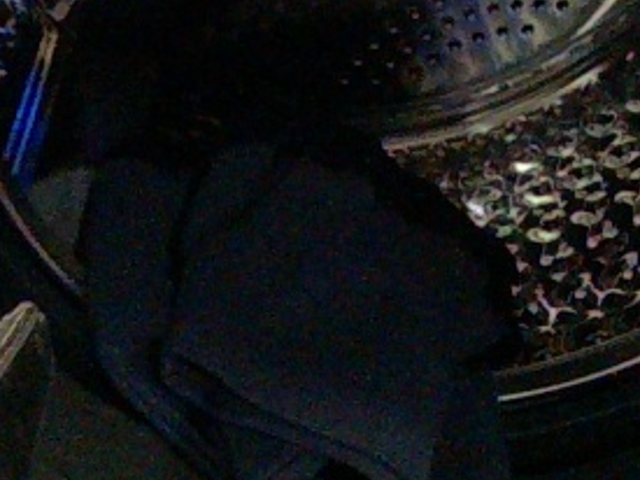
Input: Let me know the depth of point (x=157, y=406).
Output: around 328 mm
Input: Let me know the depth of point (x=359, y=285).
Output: around 397 mm
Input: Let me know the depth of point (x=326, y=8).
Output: around 645 mm
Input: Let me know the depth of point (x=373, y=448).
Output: around 323 mm
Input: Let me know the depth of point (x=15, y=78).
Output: around 558 mm
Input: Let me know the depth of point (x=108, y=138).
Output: around 563 mm
